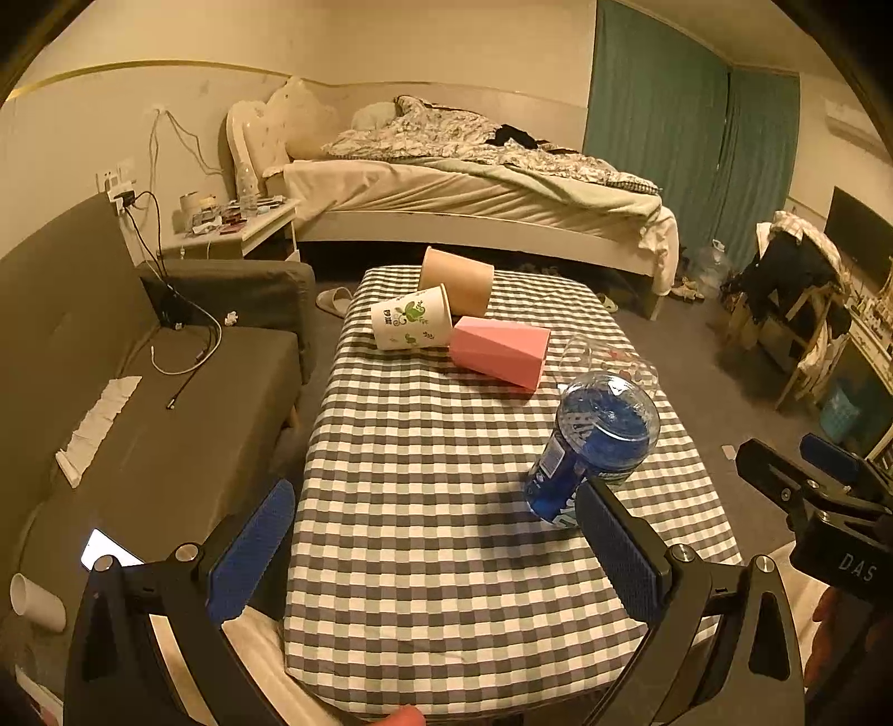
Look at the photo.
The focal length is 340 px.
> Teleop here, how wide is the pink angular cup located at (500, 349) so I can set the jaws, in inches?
2.2
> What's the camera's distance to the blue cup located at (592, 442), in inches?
7.3
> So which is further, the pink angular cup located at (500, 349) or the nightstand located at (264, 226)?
nightstand
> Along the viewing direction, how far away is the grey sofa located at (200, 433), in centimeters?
51.3
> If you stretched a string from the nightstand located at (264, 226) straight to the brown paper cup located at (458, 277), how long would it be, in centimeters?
90.7
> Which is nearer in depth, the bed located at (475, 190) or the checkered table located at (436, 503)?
checkered table
